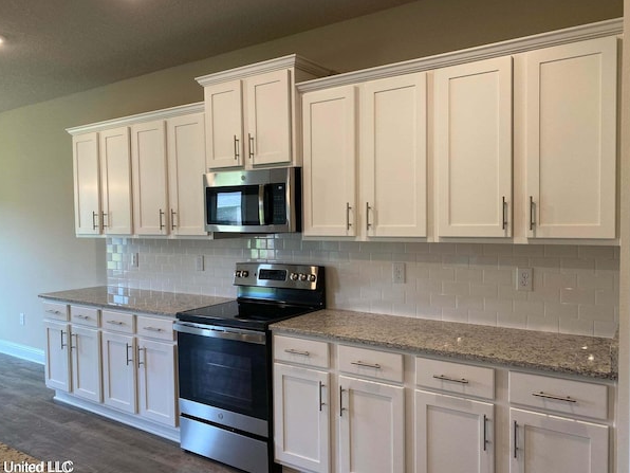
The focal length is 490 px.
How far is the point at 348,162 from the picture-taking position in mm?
2798

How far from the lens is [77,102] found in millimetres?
4893

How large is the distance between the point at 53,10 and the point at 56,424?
2.92m

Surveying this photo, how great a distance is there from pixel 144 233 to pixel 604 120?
313 centimetres

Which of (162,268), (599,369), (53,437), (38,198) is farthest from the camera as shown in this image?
(38,198)

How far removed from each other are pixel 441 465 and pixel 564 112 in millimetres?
1686

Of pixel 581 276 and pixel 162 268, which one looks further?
pixel 162 268

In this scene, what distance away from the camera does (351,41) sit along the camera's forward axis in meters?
3.18

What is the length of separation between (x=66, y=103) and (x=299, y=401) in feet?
13.3

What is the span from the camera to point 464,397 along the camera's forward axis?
2220 mm

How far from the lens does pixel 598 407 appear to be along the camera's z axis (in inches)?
75.9

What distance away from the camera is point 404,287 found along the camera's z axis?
9.77 ft

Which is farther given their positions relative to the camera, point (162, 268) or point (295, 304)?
point (162, 268)

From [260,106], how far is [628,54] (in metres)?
1.94

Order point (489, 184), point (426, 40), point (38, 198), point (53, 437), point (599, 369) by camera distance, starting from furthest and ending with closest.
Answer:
point (38, 198)
point (53, 437)
point (426, 40)
point (489, 184)
point (599, 369)

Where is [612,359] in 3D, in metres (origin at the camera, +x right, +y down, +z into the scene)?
(1.22, 0.50, 2.04)

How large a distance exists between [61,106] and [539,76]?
4.60 m

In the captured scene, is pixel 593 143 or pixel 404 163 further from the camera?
pixel 404 163

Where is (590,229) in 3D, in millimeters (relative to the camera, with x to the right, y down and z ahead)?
(1193, -32, 2163)

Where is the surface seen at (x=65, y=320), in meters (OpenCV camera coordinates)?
(-2.02, 0.67, 3.96)

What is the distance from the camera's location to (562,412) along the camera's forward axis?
200 centimetres

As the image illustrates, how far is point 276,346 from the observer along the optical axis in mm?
2797

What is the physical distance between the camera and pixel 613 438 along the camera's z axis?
1913mm
